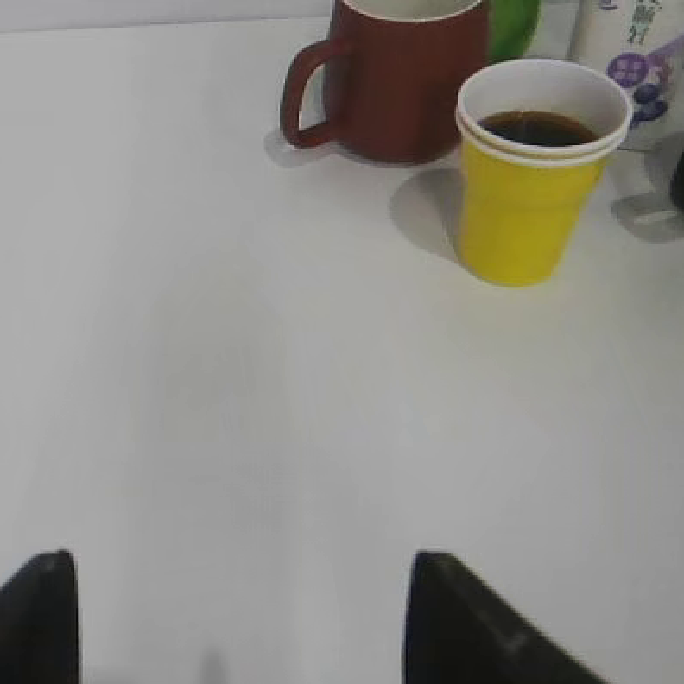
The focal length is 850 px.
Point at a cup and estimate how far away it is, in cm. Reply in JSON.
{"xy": [527, 190], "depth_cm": 35.9}
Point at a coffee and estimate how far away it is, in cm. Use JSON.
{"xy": [536, 128], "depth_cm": 38.6}
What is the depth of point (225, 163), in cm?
49.2
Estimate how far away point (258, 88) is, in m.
0.54
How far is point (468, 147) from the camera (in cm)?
36.9
